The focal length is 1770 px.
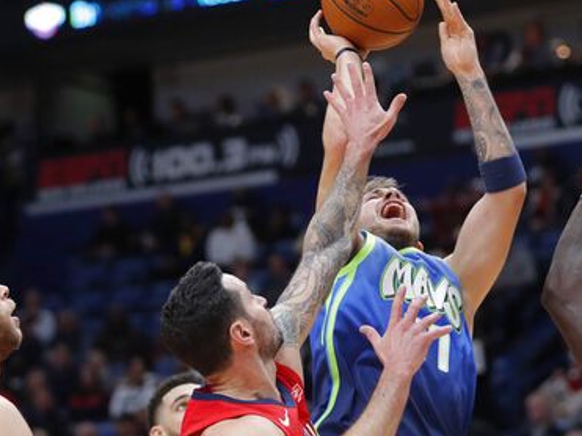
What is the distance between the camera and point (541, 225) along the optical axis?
17.4 meters

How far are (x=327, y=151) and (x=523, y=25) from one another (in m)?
17.1

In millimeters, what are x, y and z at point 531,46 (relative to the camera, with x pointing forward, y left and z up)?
(20585, -2802, 2006)

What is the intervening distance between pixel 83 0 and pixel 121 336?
4836 mm

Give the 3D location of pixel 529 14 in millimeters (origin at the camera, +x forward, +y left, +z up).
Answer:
(22502, -3042, 2593)

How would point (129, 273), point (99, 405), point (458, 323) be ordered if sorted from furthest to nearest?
point (129, 273)
point (99, 405)
point (458, 323)

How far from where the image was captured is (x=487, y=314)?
16633mm

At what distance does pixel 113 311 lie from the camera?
738 inches

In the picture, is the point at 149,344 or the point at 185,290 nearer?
the point at 185,290

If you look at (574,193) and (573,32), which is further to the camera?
(573,32)

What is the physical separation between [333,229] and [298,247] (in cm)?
1271

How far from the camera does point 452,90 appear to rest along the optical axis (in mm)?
20113

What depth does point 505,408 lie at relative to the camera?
51.2 feet

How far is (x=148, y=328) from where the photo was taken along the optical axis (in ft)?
63.4

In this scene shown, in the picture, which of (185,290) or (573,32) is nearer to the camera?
(185,290)

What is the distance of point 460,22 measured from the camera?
600cm

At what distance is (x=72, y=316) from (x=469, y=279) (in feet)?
44.5

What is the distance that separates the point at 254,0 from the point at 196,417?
50.9ft

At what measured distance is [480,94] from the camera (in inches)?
235

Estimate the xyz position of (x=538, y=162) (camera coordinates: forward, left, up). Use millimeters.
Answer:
(18537, -2606, 586)

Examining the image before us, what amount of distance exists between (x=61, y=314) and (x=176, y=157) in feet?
10.9

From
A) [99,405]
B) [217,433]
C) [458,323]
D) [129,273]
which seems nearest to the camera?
[217,433]

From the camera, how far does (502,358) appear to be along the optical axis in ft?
54.1
